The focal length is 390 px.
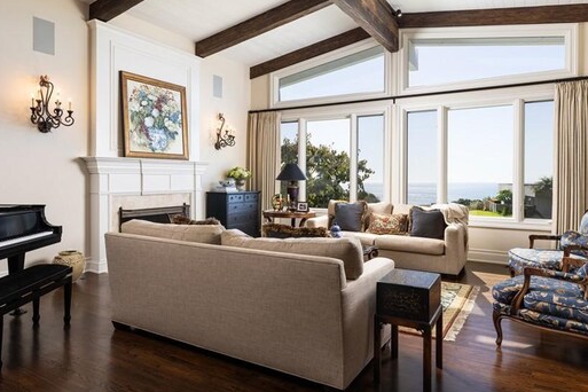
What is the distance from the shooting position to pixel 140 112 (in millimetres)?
5301

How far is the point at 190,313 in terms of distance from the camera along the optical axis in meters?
2.64

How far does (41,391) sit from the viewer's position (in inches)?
86.2

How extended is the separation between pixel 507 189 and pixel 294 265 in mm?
4667

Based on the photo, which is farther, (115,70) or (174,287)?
(115,70)

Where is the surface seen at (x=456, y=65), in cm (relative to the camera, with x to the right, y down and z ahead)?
(245, -197, 591)

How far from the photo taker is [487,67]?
18.7 feet

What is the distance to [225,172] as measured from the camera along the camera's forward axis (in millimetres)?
7120

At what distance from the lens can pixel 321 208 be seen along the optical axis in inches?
284

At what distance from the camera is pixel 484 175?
19.2ft

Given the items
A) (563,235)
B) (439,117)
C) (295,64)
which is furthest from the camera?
(295,64)

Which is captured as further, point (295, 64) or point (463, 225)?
point (295, 64)

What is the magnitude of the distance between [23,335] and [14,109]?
2.49 metres

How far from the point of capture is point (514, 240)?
559 centimetres

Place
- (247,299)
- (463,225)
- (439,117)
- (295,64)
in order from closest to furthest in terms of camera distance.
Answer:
(247,299), (463,225), (439,117), (295,64)

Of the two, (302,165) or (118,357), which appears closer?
(118,357)

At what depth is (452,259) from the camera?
4.78 metres

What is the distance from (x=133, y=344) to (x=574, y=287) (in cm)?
326

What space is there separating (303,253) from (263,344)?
0.62 meters

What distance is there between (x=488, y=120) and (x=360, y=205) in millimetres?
2250

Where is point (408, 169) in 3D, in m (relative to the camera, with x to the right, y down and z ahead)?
(1.85, -0.44, 6.38)

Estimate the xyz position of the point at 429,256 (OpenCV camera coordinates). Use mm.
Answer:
(1652, 731, 4875)

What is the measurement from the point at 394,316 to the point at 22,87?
4390 millimetres
